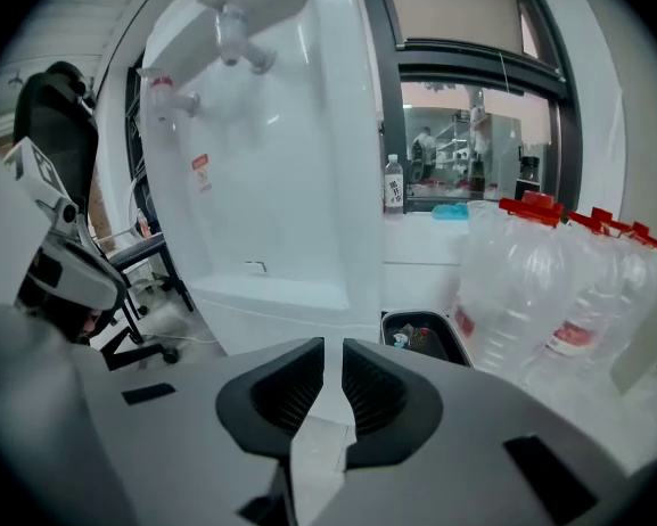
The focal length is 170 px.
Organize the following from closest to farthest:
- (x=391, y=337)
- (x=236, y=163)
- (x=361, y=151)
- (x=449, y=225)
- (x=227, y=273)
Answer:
(x=361, y=151)
(x=236, y=163)
(x=227, y=273)
(x=391, y=337)
(x=449, y=225)

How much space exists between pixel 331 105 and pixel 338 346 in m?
0.211

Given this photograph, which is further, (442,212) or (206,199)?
(442,212)

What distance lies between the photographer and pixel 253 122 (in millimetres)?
124

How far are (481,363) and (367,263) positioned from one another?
43.1 cm

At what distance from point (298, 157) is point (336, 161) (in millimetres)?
46

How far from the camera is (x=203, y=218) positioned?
193 mm

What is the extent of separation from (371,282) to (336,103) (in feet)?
0.421

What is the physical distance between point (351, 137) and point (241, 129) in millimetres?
117

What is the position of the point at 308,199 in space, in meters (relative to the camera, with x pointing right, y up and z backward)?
(-0.018, 0.055, -0.143)

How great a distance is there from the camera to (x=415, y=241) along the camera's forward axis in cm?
47.1

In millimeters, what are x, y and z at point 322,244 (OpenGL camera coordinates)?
(-5, 18, -159)

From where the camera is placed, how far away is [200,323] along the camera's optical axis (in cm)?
72.8

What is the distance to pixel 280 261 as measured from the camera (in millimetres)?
187

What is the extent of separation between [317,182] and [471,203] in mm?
357

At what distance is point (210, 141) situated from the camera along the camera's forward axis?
143 mm

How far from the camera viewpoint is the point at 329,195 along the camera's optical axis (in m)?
0.134

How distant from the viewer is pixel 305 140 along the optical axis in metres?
0.119

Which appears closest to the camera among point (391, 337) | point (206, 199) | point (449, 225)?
point (206, 199)

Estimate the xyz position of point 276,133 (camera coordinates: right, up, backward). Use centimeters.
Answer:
(-4.6, 11.1, -12.4)

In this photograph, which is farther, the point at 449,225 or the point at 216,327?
the point at 449,225

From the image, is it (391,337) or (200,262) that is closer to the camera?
(200,262)

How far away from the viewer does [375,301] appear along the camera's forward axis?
140 mm
